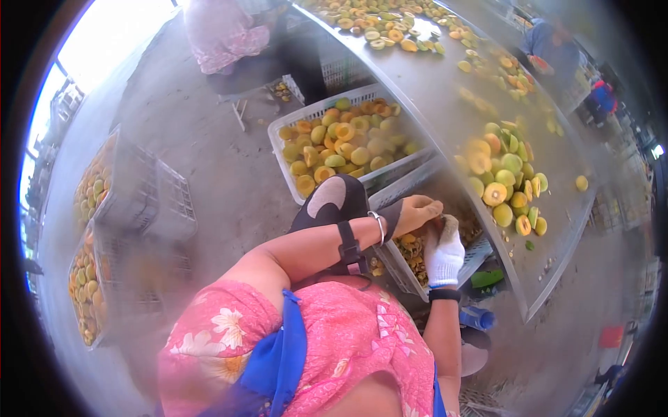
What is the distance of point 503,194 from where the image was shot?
42.9cm

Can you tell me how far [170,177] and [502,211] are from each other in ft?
4.089

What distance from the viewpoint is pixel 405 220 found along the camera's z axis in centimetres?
37.0

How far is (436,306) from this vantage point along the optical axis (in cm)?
35.6

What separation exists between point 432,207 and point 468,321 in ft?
1.992

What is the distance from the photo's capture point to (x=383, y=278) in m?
0.803

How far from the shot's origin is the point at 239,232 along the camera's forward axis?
82.3cm

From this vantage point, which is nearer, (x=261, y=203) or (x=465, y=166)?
(x=465, y=166)

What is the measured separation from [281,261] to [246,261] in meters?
0.056

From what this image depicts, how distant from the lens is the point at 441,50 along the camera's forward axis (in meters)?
0.637

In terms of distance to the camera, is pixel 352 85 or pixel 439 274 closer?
pixel 439 274

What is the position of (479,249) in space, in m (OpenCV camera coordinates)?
(0.461, 0.144, 0.612)

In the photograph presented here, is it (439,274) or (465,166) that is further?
(465,166)

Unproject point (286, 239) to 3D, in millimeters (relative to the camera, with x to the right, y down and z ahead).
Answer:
(-96, 53, 340)

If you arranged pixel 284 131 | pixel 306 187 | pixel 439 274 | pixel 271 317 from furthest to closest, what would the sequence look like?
1. pixel 284 131
2. pixel 306 187
3. pixel 439 274
4. pixel 271 317

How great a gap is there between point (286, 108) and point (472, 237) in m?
1.092

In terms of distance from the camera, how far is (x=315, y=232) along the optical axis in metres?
0.352

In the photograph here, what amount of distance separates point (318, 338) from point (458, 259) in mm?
324

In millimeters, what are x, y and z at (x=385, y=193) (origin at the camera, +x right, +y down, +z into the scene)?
(123, -40, 627)

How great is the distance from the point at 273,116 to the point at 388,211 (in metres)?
0.899

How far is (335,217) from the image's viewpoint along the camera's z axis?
0.447 m

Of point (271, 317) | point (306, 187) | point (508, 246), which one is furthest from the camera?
point (306, 187)

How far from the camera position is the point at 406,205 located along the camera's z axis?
0.381m
